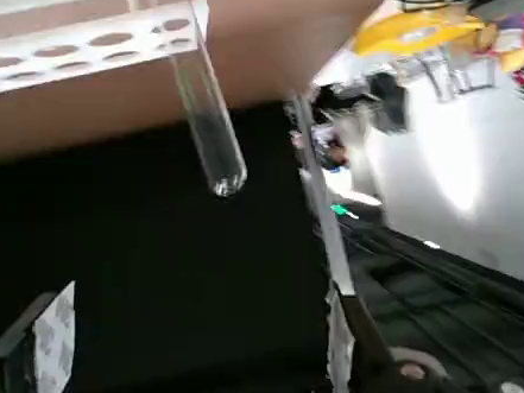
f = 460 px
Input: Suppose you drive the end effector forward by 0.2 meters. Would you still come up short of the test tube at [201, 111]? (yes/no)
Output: no
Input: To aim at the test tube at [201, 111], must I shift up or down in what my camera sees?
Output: up
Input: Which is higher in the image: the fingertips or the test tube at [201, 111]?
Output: the test tube at [201, 111]
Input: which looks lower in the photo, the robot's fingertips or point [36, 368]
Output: point [36, 368]
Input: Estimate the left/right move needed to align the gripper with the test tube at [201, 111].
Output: left by 0.006 meters
